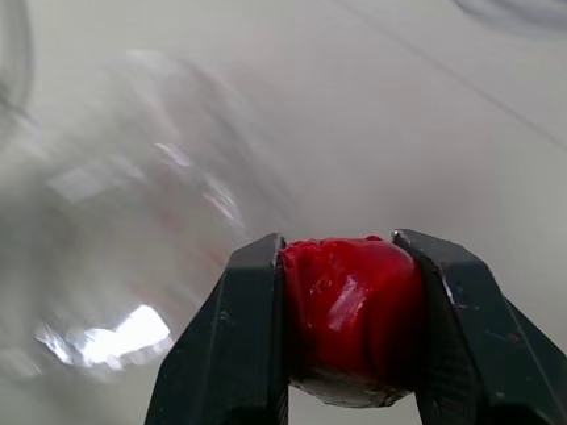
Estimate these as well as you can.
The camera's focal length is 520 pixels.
real distance the spot at pixel [3, 190] to the red cherry @ [350, 315]: 32.5 cm
the spot at pixel [58, 226] depth (from camera): 31.7 cm
far object the spot at pixel [3, 190] vs the red cherry @ [350, 315]: The spot at pixel [3, 190]
sensor-to-spot at pixel [28, 204] distance: 32.7 cm
Euclidean the spot at pixel [463, 74]–the spot at pixel [28, 204]: 29.5 cm
